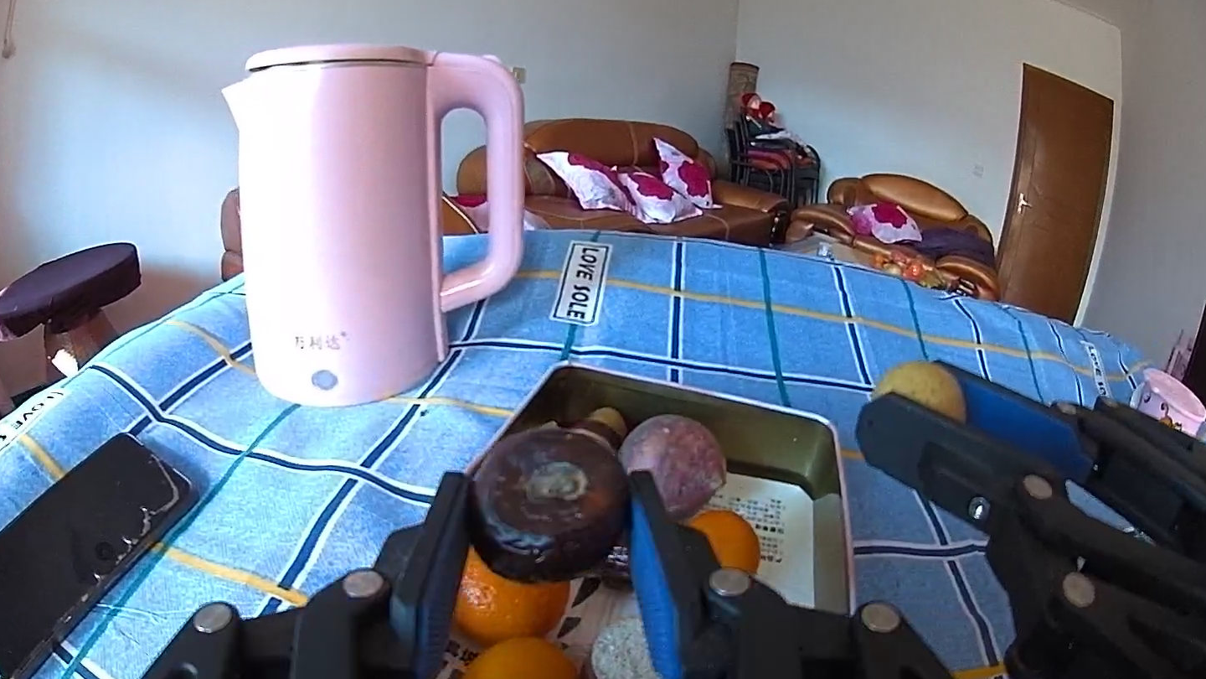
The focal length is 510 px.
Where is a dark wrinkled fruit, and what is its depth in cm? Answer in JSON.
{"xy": [551, 514], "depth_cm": 10.3}
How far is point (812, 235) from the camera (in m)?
2.93
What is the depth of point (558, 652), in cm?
13.7
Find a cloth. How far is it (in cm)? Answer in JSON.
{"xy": [729, 319], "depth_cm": 38.3}
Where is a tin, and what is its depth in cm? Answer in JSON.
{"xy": [834, 480], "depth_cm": 19.8}
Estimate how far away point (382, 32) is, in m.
1.90
